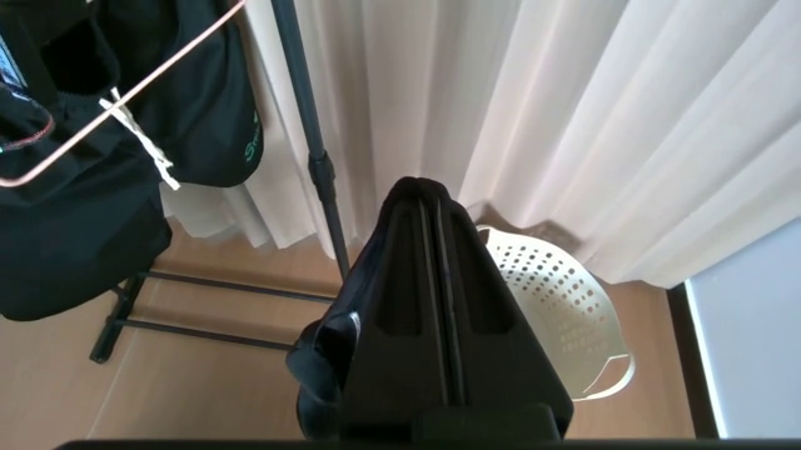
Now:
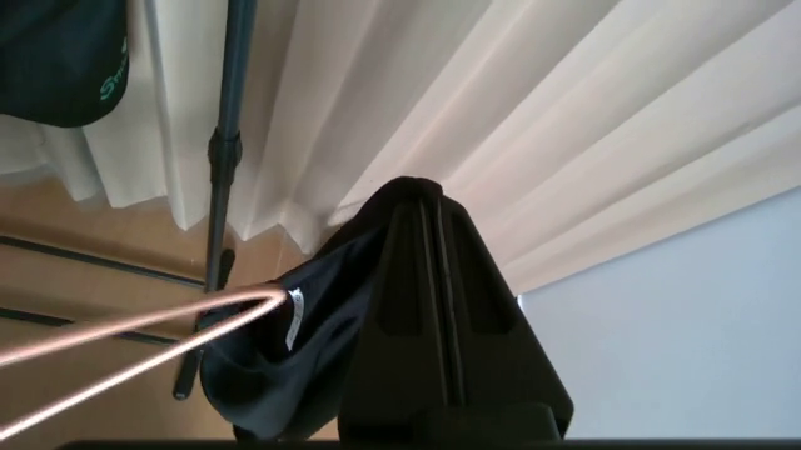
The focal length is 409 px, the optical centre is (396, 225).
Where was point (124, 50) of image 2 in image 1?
[256, 121]
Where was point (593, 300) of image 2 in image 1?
[781, 272]
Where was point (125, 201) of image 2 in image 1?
[287, 242]
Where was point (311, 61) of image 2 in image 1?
[391, 89]
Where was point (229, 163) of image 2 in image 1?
[326, 179]
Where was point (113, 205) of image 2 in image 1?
[279, 247]
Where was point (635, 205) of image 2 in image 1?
[800, 143]
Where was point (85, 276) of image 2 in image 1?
[267, 305]
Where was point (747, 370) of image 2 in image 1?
out of view
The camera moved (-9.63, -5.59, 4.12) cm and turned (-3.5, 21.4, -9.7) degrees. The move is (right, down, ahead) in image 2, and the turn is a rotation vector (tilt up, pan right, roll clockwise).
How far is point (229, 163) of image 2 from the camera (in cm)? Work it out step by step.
Same point in image 1: (326, 179)
Lens distortion: small
Without the rotation = (326, 179) rotated by (3.5, -21.4, 9.7) degrees = (161, 117)
Parallax in x = 161 - 229 = -68 px
Pixels from centre = 161 - 396 = -235 px
Depth = (focal length * move right - pixels from centre * move ahead) / parallax = (409 * (-9.63) - (-235) * 4.12) / (-68) = (-3938.67 - (-968.2)) / (-68) = -2970.47 / (-68) = 43.7 cm
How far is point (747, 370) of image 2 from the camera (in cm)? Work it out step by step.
Same point in image 1: out of view, so can't triangulate
Depth by eye ≈ 77.4 cm
